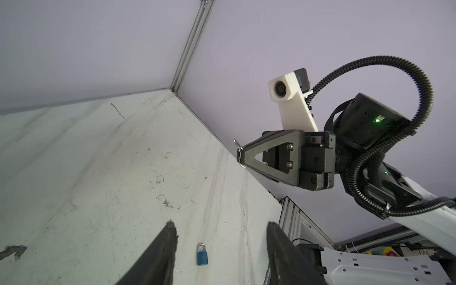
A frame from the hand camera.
gripper move toward the blue padlock (mm): 50 to the left, 315 down, 171 forward
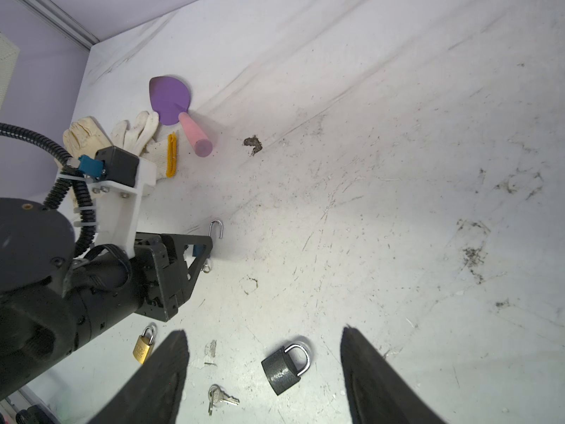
gripper move toward the small silver key located at (219, 396) (mm): 46 to the left, 217 down, 89 forward
